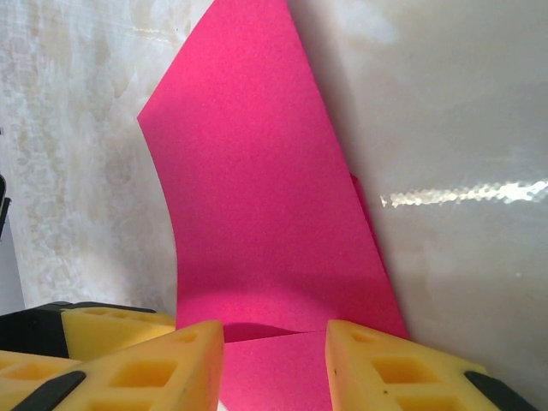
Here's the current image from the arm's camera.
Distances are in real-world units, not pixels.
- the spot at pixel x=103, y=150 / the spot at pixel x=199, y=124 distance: 11.0 centimetres
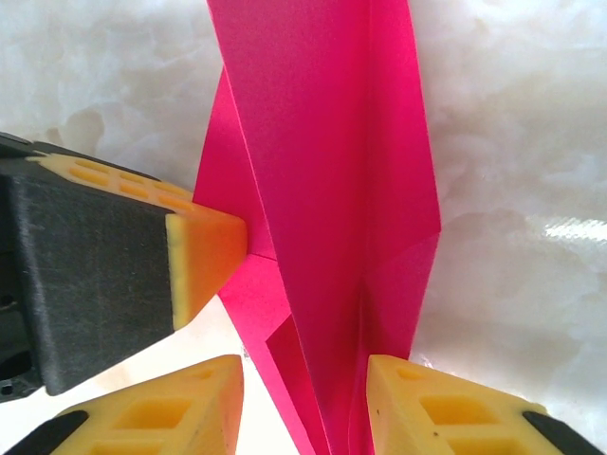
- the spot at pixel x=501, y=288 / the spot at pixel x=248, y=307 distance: 8.3 centimetres
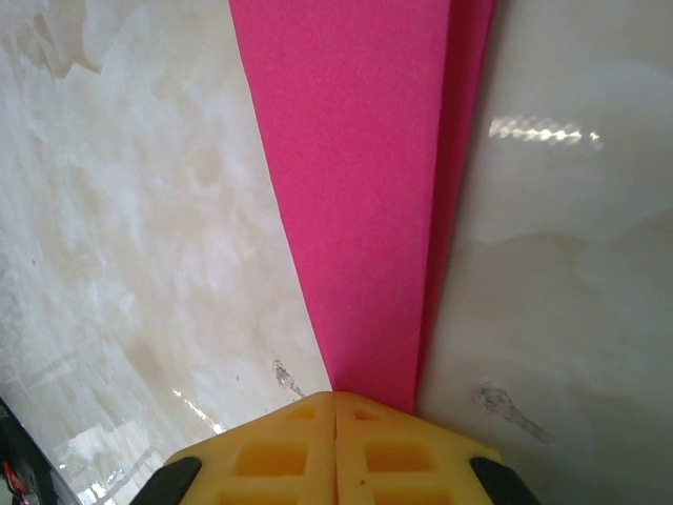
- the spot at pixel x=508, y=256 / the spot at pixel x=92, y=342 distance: 18.7 centimetres
